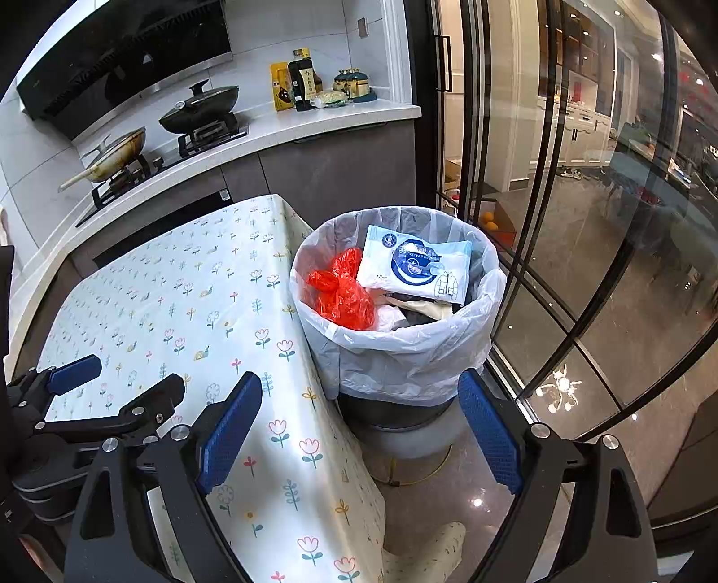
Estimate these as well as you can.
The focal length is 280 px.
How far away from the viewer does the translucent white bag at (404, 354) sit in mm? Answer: Approx. 233 mm.
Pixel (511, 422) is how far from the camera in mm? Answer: Approx. 74 mm.
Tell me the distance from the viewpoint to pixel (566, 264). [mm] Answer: Approx. 515 mm.
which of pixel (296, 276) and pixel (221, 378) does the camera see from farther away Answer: Pixel (296, 276).
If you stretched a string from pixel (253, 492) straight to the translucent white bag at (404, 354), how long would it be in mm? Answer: Approx. 169 mm.
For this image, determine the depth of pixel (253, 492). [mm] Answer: Approx. 163 mm.
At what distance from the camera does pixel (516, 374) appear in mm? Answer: Approx. 851 mm.
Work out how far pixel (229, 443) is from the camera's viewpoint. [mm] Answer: Approx. 77 mm.
